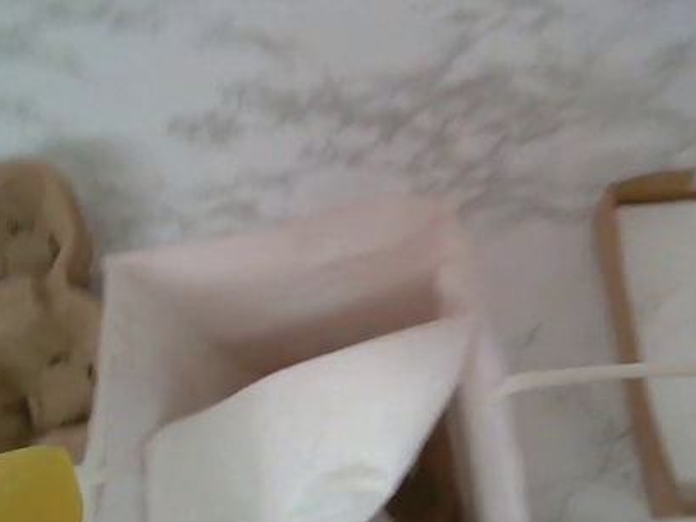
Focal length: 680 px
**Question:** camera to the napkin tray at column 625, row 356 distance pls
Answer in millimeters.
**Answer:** 421 mm

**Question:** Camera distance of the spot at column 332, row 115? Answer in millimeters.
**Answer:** 544 mm

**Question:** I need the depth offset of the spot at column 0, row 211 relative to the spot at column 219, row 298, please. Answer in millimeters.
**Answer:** 249 mm

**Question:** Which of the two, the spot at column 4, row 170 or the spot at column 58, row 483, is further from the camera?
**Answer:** the spot at column 4, row 170

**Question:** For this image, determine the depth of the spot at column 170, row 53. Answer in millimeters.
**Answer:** 592 mm

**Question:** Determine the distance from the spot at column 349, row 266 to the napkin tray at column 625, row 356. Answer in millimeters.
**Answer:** 260 mm

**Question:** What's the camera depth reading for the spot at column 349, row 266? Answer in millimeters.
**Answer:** 240 mm

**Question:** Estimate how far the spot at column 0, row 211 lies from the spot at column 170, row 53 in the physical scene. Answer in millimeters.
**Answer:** 196 mm

